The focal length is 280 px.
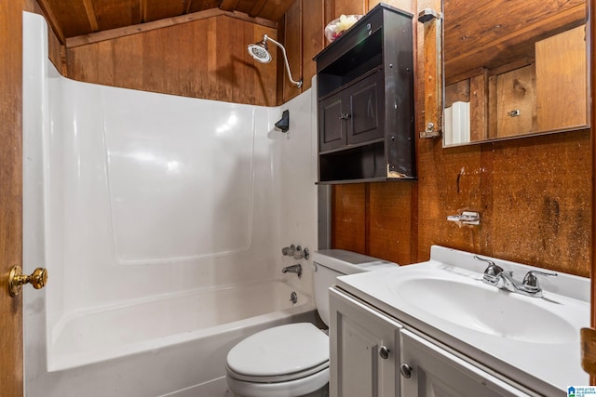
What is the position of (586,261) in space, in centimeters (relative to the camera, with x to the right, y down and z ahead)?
(75, 17, 74)

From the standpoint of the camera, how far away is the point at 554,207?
804mm

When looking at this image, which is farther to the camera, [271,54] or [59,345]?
[271,54]

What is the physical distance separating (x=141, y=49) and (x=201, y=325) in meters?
2.04

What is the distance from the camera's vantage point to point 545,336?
2.20ft

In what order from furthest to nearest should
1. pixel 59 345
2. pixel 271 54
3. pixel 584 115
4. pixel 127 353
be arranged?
pixel 271 54 → pixel 59 345 → pixel 127 353 → pixel 584 115

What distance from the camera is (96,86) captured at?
6.17 feet

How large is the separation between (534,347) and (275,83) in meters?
2.46

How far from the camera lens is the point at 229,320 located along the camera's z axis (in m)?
2.12

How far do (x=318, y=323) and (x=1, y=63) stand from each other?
1.64 metres

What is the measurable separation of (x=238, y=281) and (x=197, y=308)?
1.16ft

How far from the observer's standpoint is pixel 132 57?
6.66ft

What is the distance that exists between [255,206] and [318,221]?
758mm

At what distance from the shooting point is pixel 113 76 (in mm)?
1977

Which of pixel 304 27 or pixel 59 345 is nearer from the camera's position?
pixel 59 345

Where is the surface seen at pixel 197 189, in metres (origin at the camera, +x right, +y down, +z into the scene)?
(-0.77, -0.07, 2.18)

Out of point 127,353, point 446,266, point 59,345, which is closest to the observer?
point 446,266

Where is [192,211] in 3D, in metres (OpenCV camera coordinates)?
(-0.80, 0.10, 2.15)

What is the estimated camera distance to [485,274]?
0.87 metres

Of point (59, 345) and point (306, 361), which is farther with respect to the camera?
point (59, 345)

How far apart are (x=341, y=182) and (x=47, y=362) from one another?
58.6 inches

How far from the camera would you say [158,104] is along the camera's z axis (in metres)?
2.06

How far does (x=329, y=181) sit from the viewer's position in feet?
5.07
